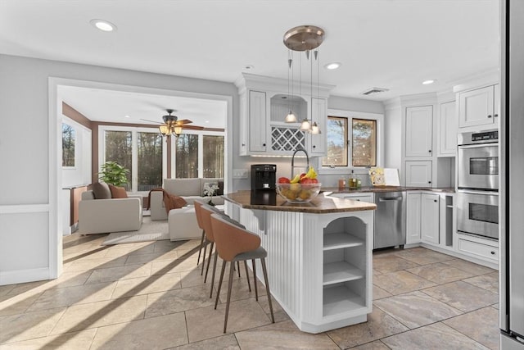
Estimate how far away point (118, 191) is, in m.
5.266
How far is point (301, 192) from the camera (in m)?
2.146
